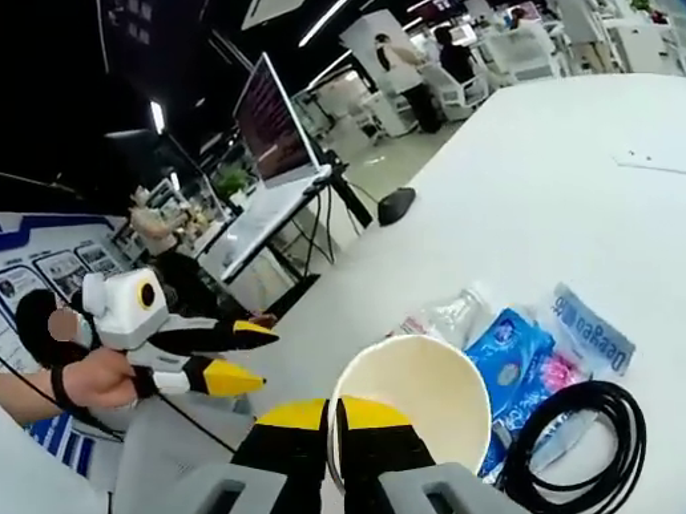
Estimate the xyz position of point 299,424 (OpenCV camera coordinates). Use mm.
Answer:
(-13, 53, 76)

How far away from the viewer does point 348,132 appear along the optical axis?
4498 millimetres

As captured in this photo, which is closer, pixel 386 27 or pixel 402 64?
pixel 402 64

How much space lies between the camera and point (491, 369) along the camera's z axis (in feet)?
0.62

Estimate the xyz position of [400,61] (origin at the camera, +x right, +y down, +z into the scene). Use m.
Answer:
(0.649, -2.095, 2.436)

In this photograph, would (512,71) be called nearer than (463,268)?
No

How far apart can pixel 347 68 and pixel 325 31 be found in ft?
2.97

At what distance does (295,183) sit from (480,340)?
429 mm

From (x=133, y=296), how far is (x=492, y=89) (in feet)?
10.42

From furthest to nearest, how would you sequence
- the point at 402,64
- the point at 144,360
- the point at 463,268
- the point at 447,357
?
the point at 402,64 → the point at 463,268 → the point at 144,360 → the point at 447,357

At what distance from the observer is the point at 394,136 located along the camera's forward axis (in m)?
3.81

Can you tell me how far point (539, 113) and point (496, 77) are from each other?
8.427ft

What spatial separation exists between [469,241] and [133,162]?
4.710 feet

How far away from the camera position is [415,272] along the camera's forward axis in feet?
1.22

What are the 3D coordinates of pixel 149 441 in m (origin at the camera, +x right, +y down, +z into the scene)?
(-0.213, 0.206, 0.205)

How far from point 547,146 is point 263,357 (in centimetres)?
62.7

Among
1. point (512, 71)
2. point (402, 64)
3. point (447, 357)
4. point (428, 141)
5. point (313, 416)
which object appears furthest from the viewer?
point (428, 141)

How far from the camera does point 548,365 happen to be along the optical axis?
157mm

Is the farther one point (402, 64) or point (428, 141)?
point (428, 141)

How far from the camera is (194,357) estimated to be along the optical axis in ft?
0.67

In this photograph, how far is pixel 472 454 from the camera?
0.327 ft

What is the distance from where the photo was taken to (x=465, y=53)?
208.8 centimetres

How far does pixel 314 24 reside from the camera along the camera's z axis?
3686mm
